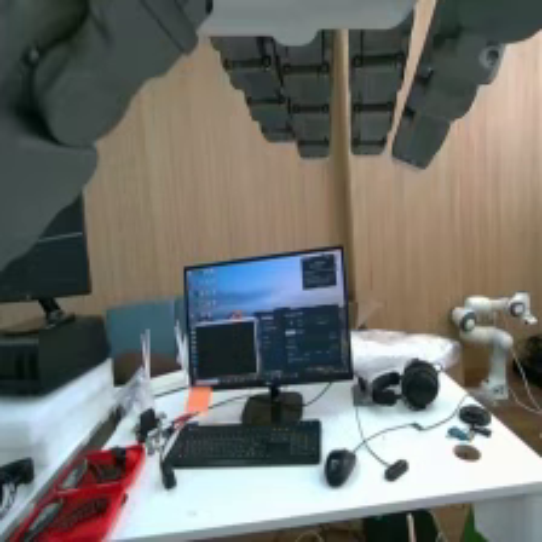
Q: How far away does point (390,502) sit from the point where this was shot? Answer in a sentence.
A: I'd estimate 2.3ft.
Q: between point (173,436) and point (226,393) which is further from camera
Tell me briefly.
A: Probably point (226,393).
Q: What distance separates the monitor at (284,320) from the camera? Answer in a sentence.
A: It's about 3.5ft away.
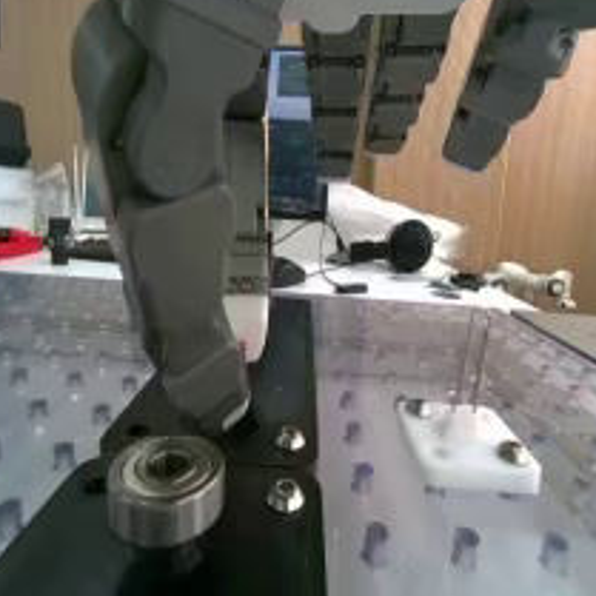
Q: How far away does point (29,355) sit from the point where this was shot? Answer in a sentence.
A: I'd estimate 0.7ft.
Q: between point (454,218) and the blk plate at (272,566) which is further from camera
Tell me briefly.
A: Probably point (454,218).
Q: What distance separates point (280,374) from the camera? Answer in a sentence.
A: It's about 0.6ft away.
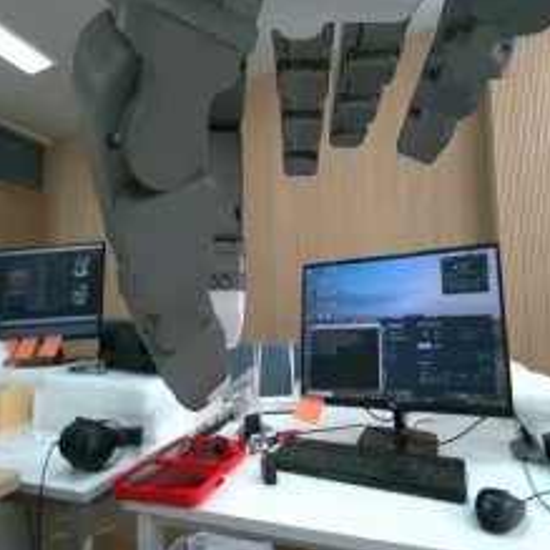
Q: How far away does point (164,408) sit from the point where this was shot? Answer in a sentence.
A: I'd estimate 3.5ft.
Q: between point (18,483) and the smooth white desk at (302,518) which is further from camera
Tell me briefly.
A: Probably point (18,483).
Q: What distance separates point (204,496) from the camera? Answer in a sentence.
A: It's about 2.3ft away.
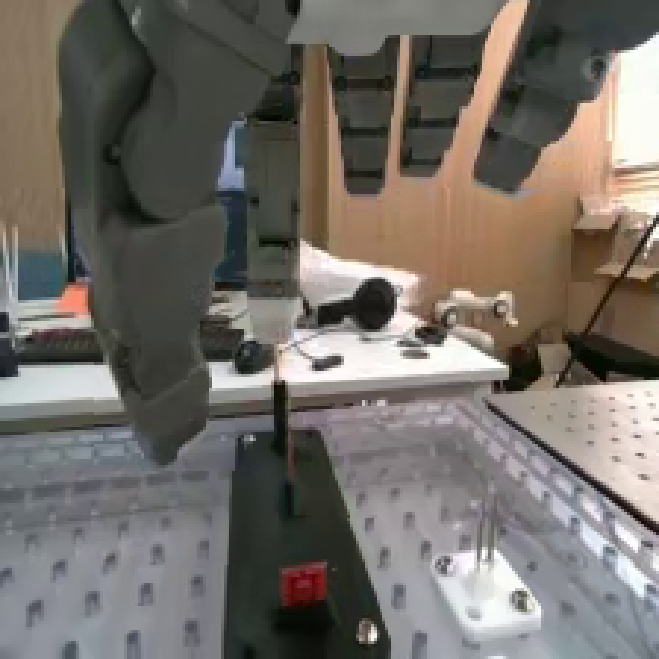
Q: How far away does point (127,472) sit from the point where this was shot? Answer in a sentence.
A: I'd estimate 1.0ft.
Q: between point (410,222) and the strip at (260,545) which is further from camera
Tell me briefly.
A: Probably point (410,222).
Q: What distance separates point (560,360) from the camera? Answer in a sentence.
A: It's about 8.0ft away.
